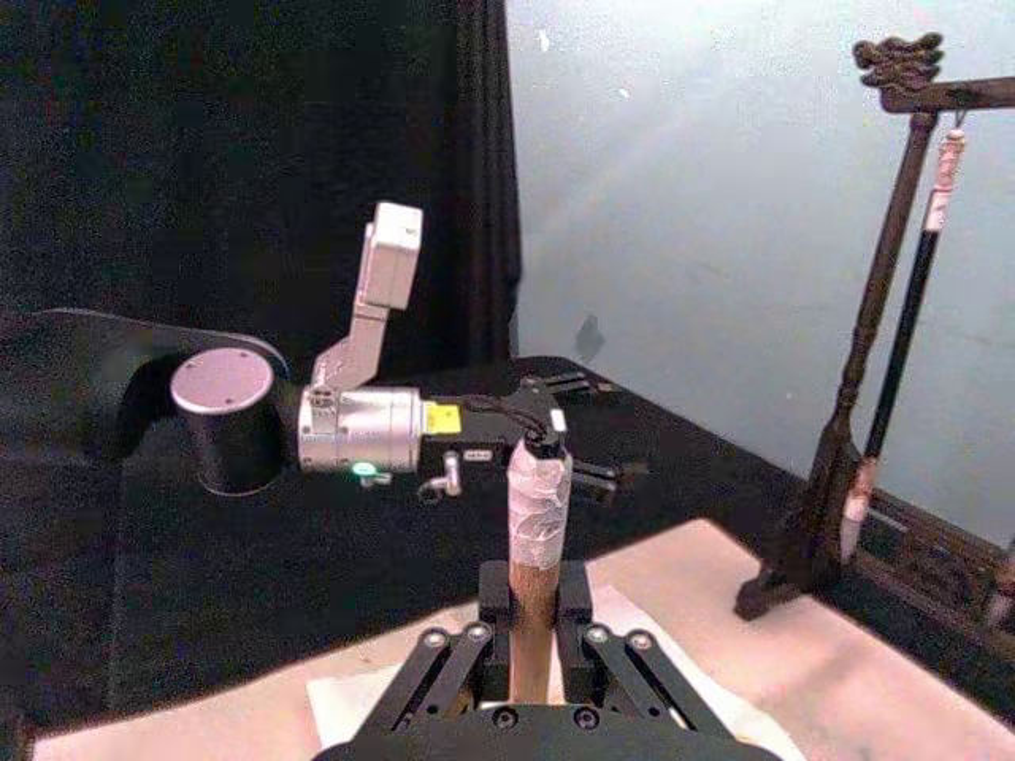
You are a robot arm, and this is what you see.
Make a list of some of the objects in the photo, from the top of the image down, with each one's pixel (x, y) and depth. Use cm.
black curtain: [202, 164], 86.1 cm
white paper sheet: [338, 706], 36.1 cm

